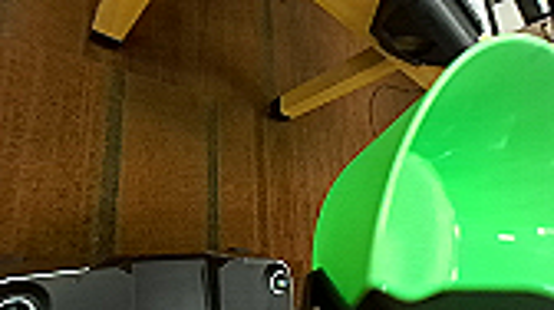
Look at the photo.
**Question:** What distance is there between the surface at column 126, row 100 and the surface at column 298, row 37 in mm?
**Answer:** 960 millimeters

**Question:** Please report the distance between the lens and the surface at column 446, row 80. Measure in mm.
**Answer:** 127 millimeters

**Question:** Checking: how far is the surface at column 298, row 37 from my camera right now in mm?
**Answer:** 1547 millimeters

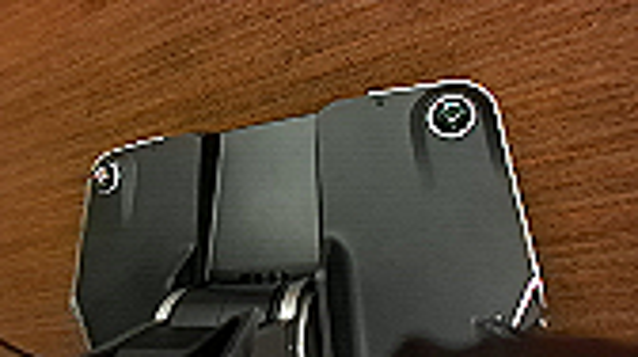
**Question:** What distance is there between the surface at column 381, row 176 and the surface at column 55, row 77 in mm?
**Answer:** 996 millimeters

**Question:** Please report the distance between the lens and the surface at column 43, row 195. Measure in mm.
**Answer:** 890 millimeters

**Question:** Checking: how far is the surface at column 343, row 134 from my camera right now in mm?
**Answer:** 457 millimeters

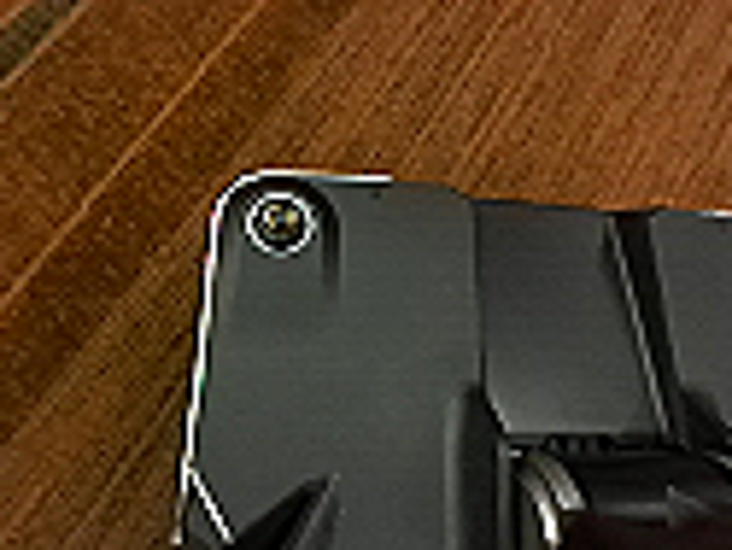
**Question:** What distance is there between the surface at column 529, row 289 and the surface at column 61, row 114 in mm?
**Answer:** 630 millimeters

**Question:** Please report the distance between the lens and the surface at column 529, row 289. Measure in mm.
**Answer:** 498 millimeters

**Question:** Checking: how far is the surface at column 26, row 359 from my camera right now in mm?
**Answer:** 660 millimeters

